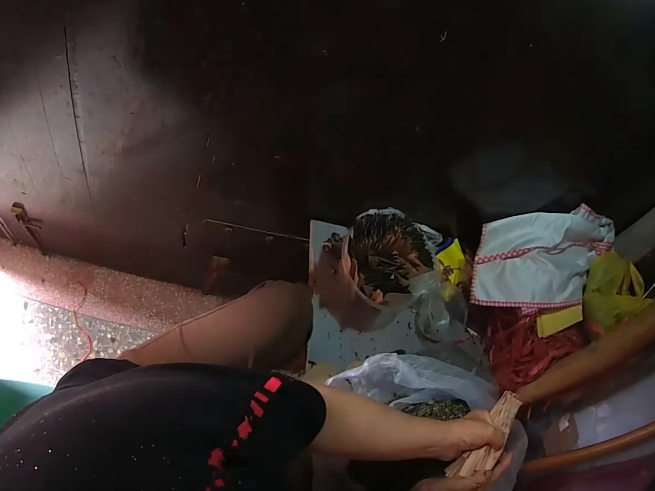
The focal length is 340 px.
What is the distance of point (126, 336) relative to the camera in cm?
86.0

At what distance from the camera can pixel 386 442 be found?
340mm

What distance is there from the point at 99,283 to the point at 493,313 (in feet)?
3.544

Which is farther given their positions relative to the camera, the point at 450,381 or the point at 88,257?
the point at 88,257

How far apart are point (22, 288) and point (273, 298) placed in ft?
2.892

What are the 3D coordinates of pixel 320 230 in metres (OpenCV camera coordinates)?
(-0.014, -0.029, 0.653)

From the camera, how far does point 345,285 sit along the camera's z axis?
62.3 cm

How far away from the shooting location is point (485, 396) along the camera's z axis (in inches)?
20.18

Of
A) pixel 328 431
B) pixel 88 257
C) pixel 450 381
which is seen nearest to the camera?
pixel 328 431

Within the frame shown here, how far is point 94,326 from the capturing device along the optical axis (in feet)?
2.691

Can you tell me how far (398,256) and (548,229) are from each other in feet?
1.280

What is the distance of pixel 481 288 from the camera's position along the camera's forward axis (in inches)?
25.73

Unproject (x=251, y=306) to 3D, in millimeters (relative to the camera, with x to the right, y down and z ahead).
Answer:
(-108, 89, 482)

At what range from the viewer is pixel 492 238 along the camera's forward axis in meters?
0.672

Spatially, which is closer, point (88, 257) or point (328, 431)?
point (328, 431)

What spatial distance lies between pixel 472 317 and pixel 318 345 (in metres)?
0.377

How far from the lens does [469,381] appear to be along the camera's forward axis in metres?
0.518

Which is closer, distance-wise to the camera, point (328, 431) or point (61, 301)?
point (328, 431)

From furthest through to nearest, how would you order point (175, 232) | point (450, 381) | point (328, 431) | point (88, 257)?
point (88, 257)
point (175, 232)
point (450, 381)
point (328, 431)

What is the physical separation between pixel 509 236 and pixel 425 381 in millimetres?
374

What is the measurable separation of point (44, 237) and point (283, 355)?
0.778 metres

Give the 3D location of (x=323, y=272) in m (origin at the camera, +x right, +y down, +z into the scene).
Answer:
(-0.006, 0.049, 0.615)

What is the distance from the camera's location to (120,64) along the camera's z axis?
317mm
